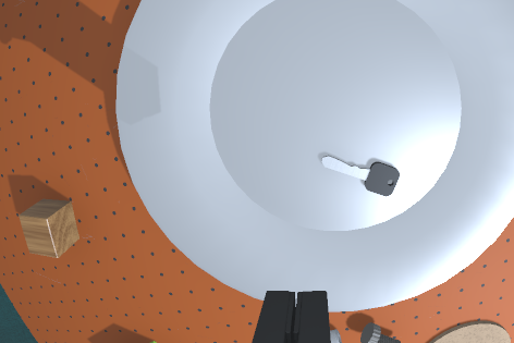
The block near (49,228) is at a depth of 197 mm.
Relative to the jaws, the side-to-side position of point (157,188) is 93 mm left.
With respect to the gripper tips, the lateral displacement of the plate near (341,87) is 19 mm right.
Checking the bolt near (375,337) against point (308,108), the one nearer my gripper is point (308,108).
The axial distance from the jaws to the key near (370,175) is 100 mm.
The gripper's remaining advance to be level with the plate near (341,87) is 103 mm.
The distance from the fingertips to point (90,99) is 196 mm.
